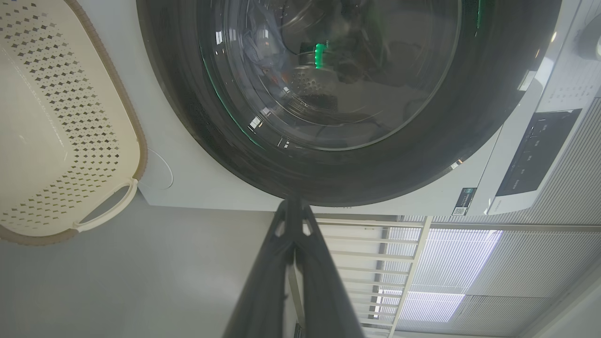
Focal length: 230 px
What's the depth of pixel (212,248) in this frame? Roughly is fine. Roughly 804 millimetres.
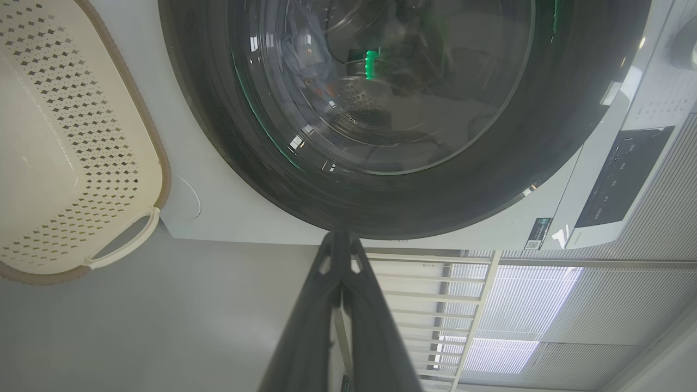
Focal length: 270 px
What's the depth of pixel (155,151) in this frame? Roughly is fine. Roughly 378 millimetres.
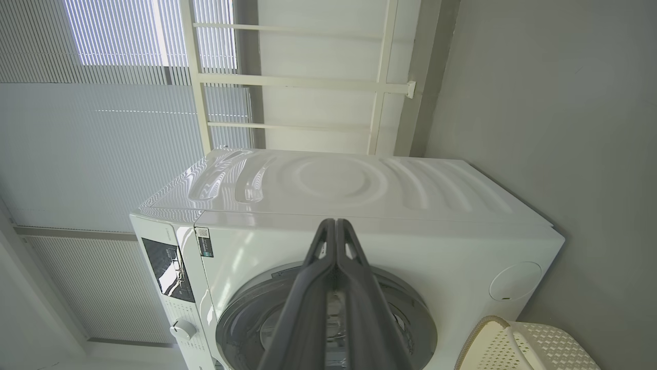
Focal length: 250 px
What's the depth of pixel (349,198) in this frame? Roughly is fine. Roughly 465 millimetres.
